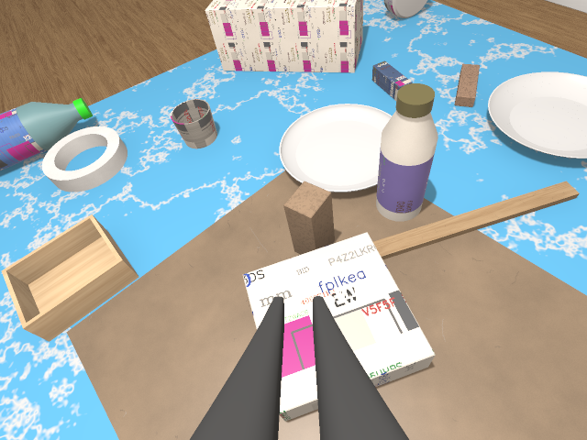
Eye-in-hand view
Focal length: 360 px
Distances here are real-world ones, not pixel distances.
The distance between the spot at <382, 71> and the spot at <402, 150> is 26.2 cm.
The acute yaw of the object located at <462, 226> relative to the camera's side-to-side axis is 16 deg.
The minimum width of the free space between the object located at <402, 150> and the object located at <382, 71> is 16.3 cm.
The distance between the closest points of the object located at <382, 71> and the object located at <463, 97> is 6.1 cm.
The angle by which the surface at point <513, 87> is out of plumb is 58 deg.
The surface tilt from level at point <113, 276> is 90 deg.
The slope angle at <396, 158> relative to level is 90 deg.
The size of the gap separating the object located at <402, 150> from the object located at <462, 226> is 1.7 cm.
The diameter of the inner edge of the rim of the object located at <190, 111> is 5.2 cm.
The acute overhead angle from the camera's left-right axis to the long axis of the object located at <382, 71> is 65 deg.
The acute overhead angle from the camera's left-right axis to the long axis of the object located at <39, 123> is 30 deg.
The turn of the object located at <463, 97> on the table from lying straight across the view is 70 deg.
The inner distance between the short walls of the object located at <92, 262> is 9.6 cm.
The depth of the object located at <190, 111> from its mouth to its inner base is 4.3 cm.
